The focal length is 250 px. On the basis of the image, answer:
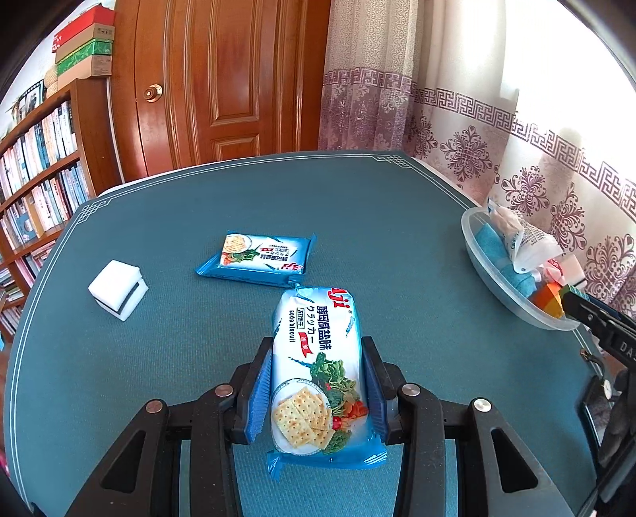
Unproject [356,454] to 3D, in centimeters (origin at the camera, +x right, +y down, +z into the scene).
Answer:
(1.5, 7.3, 8.2)

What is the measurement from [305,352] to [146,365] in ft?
0.474

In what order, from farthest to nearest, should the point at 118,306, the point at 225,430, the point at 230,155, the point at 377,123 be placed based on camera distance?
1. the point at 230,155
2. the point at 377,123
3. the point at 118,306
4. the point at 225,430

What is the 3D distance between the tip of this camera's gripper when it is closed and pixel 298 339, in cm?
2.6

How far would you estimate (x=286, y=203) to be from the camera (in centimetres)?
31.9

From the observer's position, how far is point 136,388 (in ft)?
0.444

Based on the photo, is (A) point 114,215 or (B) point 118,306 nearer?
(B) point 118,306

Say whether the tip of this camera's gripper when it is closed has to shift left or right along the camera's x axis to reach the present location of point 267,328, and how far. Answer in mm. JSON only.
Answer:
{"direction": "left", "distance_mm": 41}

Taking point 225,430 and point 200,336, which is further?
point 200,336

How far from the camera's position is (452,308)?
213 mm

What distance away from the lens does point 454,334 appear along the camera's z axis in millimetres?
193

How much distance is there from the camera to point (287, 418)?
0.086m

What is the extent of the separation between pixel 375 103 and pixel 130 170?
943 mm

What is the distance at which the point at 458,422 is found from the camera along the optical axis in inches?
2.52

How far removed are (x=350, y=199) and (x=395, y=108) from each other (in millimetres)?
349

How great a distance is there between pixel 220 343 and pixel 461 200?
45.0cm

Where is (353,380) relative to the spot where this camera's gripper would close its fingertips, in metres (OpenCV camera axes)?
(0.014, 0.008, -0.034)

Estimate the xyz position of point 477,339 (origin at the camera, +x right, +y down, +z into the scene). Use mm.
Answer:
(146, 56, 189)

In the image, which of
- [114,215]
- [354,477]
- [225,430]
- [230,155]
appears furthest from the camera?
[230,155]

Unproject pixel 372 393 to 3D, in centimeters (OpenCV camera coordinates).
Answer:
(2.0, 4.4, 8.6)

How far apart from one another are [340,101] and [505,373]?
703 millimetres

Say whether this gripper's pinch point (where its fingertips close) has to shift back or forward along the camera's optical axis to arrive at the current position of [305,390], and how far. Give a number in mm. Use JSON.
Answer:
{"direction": "back", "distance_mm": 38}

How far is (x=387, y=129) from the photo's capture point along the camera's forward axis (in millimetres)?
508

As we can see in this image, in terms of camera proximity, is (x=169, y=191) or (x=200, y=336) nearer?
(x=200, y=336)

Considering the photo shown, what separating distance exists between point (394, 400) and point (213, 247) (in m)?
0.237

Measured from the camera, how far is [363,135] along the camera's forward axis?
0.539m

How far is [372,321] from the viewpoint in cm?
20.0
